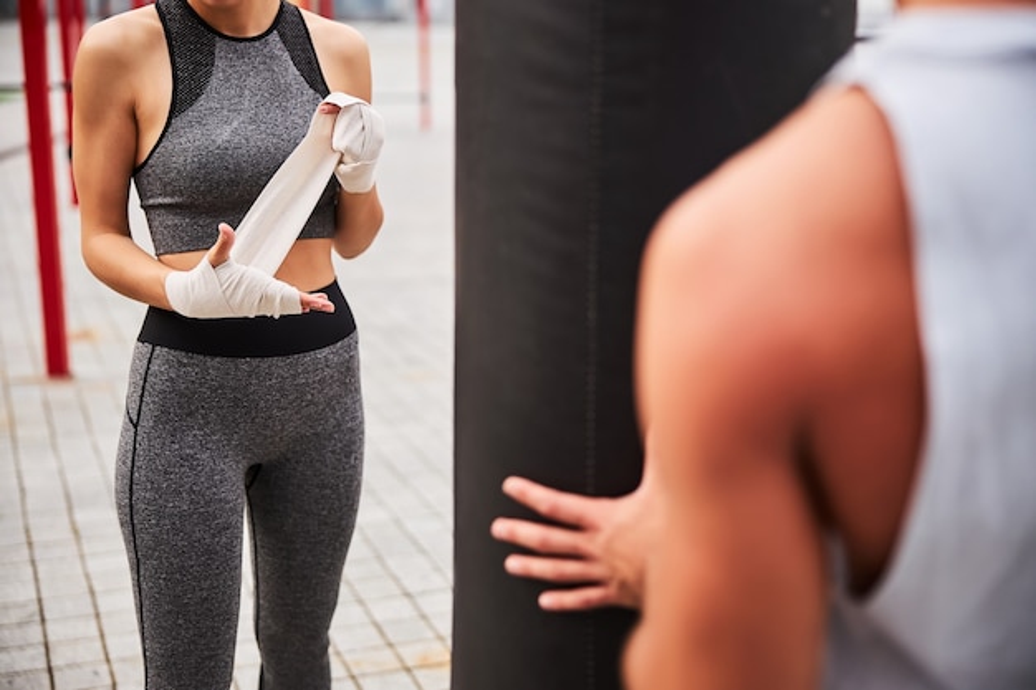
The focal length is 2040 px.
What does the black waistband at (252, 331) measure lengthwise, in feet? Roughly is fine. 1
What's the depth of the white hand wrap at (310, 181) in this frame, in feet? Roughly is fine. 8
